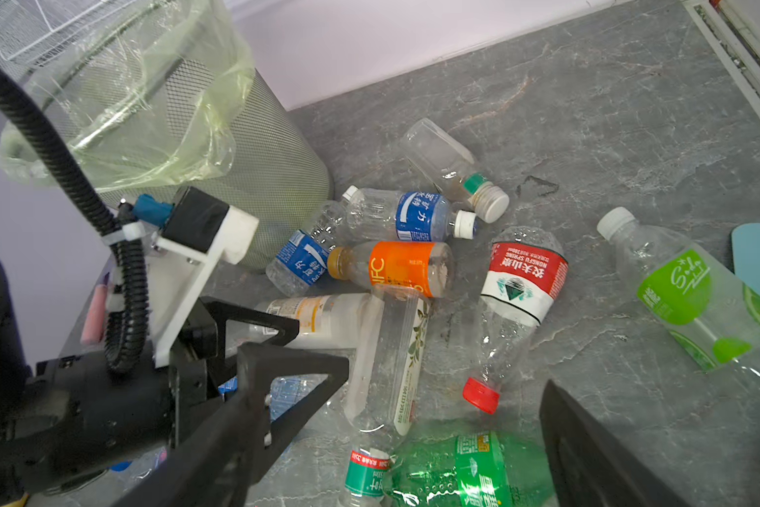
If I draw an arrow from the white-capped bottle at (436, 153) to the gripper, does it point left or right?
Answer:
Left.
If the camera fired its flash, would the green bottle at (478, 477) catch less of that light than the white-capped bottle at (436, 153)?
Answer:
No.
Flicking between left and right images of a stereo camera here, which would appear to jump less: the white-capped bottle at (436, 153) or the green bottle at (478, 477)?
Answer:
The white-capped bottle.
If the gripper ignored the item closer to the image's bottom edge, which of the green bottle at (478, 477) or the white-capped bottle at (436, 153) would it pick?
Answer:
The white-capped bottle.
